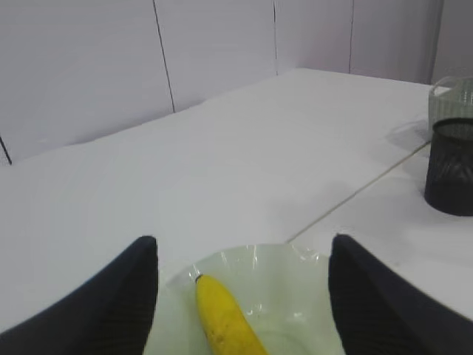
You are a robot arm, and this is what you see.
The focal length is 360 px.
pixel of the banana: [225, 322]
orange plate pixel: not visible
